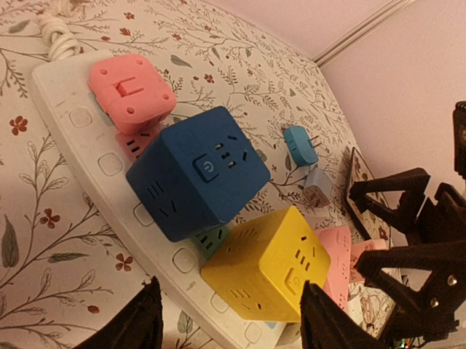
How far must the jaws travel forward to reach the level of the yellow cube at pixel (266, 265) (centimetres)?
Close to 3.1 centimetres.
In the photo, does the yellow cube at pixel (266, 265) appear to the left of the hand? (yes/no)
No.
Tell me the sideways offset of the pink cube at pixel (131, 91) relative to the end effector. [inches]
About 2.9 inches left, I think.
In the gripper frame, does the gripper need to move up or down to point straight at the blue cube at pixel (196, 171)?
You'd move up.
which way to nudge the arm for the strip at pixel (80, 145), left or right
Looks like left.
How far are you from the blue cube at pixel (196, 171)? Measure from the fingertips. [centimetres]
Roughly 6.2 centimetres.
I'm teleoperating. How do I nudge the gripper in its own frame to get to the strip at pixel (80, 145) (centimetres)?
It's 10.0 centimetres left, 4.0 centimetres up and 7.4 centimetres forward.
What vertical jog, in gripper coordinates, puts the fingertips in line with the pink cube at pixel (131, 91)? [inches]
Shift 2.7 inches up.
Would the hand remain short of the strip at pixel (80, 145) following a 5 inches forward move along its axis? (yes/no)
No.
